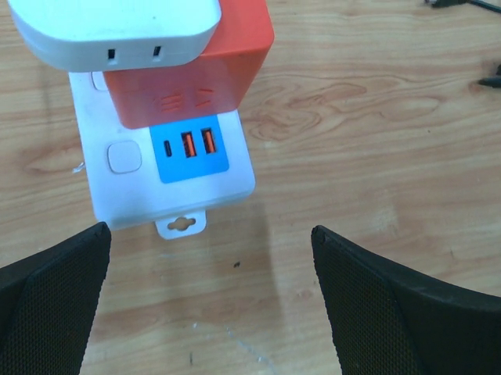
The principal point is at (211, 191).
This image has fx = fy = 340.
Q1. Taking the point where the gripper's fingers meet when closed as the origin, give the x, y, z location of the white plug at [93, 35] in inches along the camera axes, x right, y up, z backward.
A1. (-1.1, 2.3, 2.6)

Q2. If the gripper had to move its fingertip point to the power strip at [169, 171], what x, y, z displacement in inches along the camera axes (x right, y up, z backward) would that be?
A2. (-0.7, 1.1, -0.4)

Q3. In inches, how far is the red-orange cube adapter from the fingertips along x, y and z, given camera axes x right, y up, z backward? Positive values mean it lies in that axis's positive direction from the fingertips.
A3. (-0.7, 2.2, 0.7)

